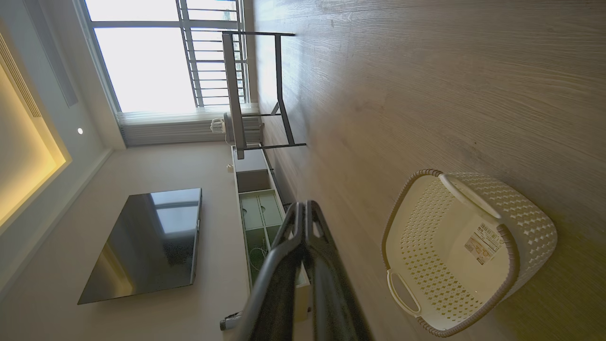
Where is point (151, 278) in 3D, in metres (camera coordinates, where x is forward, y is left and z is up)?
(1.639, 1.057, -0.750)

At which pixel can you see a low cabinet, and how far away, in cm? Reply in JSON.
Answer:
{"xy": [256, 208], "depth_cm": 184.7}

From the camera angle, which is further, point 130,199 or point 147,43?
point 147,43

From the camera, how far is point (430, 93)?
58.2 centimetres

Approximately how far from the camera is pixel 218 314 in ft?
5.208

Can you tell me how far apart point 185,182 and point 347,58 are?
2.526 meters

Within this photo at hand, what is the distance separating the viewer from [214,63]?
3486 millimetres

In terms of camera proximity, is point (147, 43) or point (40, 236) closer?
point (40, 236)

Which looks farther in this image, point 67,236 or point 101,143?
point 101,143

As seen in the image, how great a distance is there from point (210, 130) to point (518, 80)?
149.32 inches

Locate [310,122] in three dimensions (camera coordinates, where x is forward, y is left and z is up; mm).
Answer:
(1481, -52, 307)

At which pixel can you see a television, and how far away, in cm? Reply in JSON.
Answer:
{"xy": [147, 242], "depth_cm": 190.5}

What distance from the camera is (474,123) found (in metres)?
0.481

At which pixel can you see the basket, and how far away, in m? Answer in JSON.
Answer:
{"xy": [466, 251], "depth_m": 0.509}

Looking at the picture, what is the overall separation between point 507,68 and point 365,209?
641mm

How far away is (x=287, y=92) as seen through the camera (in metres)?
1.926

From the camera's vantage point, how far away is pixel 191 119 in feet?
11.711

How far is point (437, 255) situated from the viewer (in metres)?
0.574

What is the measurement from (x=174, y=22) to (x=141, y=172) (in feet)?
6.692

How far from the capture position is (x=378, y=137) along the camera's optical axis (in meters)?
0.811
